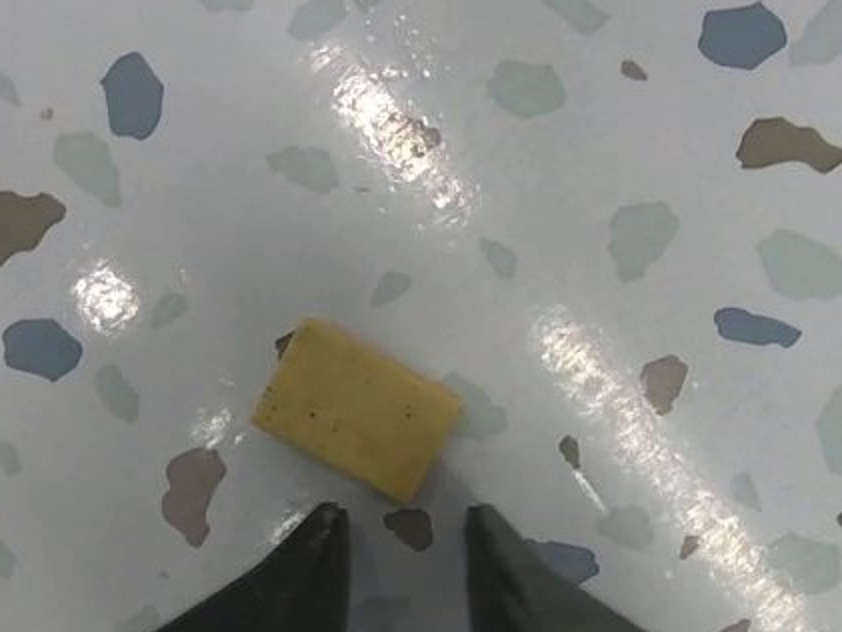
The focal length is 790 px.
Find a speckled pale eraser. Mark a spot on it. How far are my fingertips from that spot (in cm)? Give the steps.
Where the fingertips would meet: at (402, 523), depth ≈ 14.9 cm
Speckled pale eraser: at (339, 401), depth ≈ 14.1 cm
Forward = object depth − fingertip depth = 14.1 − 14.9 = -0.8 cm
Right of the fingertips ≈ -1.1 cm
Down from the fingertips ≈ -2.3 cm
Straight-line distance = √(forward² + right² + down²) = √((-0.8)² + (-1.1)² + (-2.3)²) = 2.7 cm
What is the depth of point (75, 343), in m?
0.153
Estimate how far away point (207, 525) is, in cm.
15.5
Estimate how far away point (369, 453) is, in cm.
14.1
